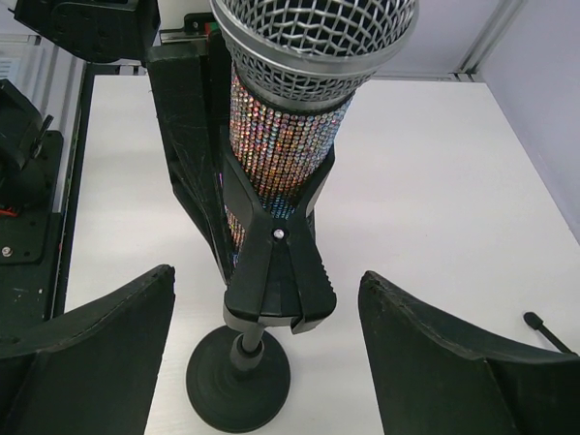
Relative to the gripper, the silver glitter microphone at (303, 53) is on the right.
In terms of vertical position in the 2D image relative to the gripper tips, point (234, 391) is further down.
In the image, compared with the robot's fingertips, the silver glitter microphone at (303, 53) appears higher.
